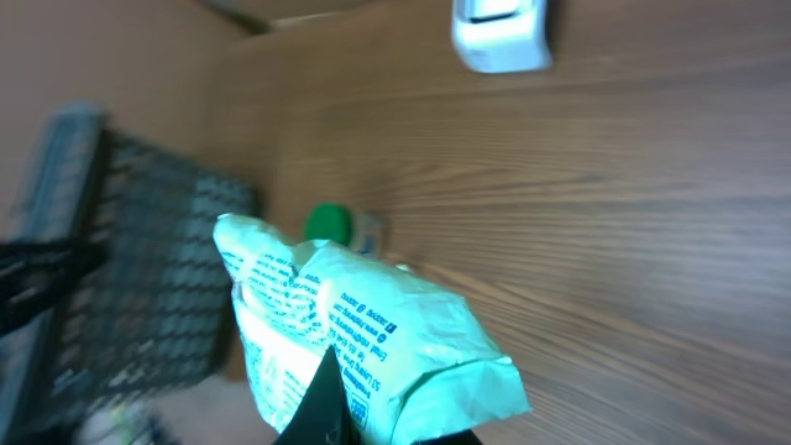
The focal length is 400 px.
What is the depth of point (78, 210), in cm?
46.6
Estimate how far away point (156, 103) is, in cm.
88.0
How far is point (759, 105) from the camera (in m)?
0.31
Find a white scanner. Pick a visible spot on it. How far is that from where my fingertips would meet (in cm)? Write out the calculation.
Where the fingertips would meet: pixel (391, 368), depth ≈ 9.5 cm
White scanner: pixel (498, 25), depth ≈ 39.5 cm
Ahead = object depth - fingertip depth = 39.5 - 9.5 = 30.0 cm
Right of the fingertips ≈ 10.6 cm
Down from the fingertips ≈ -22.9 cm
Straight-line distance = sqrt(ahead^2 + right^2 + down^2) = sqrt(30.0^2 + 10.6^2 + (-22.9)^2) = 39.2 cm
